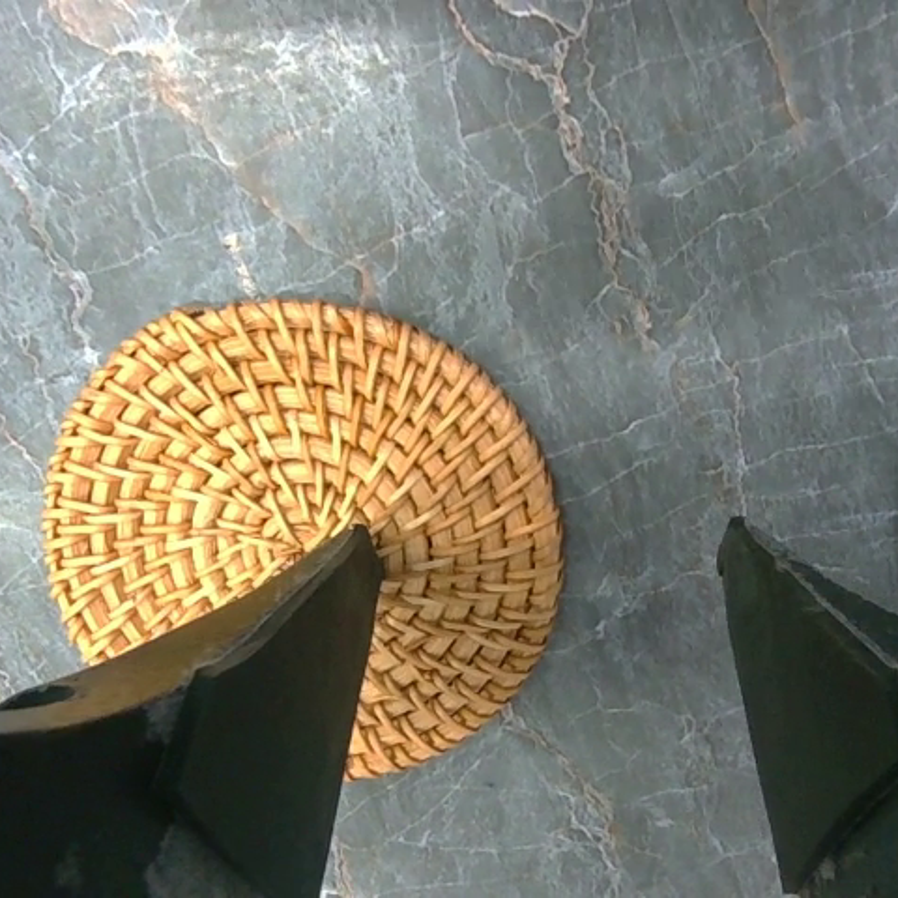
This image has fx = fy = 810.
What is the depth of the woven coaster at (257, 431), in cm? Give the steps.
True span ≈ 10.1 cm
Opposite edges: (65, 414), (550, 626)
Span in pixels = sqrt((550 - 65)^2 + (626 - 414)^2) = 529 px
Distance from the camera = focal length * true span / span in pixels = 810 * 10.1 / 529 = 15.5 cm
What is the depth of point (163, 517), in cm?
15.4
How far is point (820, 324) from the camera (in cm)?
15.4
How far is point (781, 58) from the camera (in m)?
0.14
